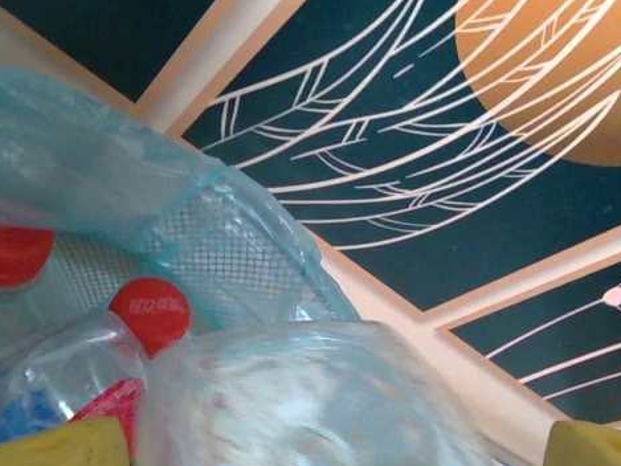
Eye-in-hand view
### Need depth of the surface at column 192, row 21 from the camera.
36.0 cm.

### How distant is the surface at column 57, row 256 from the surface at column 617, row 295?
49.2 cm.

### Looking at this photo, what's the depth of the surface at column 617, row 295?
49.3 cm.

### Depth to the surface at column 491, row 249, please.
47.3 cm.

